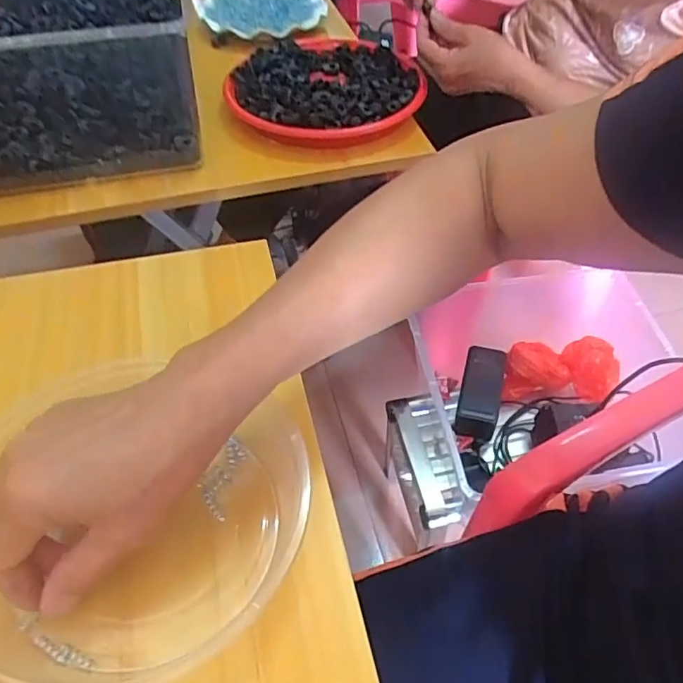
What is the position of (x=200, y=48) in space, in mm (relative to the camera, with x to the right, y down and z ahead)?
(-192, -402, 833)

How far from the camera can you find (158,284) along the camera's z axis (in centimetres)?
46.0

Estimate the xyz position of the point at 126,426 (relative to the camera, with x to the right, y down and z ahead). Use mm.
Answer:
(-99, 41, 264)

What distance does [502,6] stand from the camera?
979 mm

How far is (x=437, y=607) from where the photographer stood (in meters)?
0.378

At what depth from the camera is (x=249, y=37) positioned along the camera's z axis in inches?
34.09

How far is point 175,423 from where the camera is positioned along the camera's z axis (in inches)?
10.34

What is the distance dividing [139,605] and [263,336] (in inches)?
6.44

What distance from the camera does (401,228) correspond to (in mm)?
317

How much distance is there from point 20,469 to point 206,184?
441 millimetres

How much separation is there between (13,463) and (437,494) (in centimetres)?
52.3

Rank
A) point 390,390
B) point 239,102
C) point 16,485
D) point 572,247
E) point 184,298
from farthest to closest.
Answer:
point 390,390 → point 239,102 → point 184,298 → point 572,247 → point 16,485

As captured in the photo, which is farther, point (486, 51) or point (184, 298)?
point (486, 51)

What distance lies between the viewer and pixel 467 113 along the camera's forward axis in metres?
0.768

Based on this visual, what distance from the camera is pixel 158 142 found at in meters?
0.634

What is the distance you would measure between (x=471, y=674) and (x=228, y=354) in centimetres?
27.7

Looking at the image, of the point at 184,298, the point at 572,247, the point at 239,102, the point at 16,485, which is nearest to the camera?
the point at 16,485

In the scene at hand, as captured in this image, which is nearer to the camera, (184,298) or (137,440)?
(137,440)

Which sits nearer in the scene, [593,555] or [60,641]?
[60,641]

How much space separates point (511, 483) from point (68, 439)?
0.969ft

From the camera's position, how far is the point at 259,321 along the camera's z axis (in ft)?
0.938

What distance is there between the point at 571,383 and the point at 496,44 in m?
0.415

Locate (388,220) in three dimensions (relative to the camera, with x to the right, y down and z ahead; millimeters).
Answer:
(27, -68, 323)
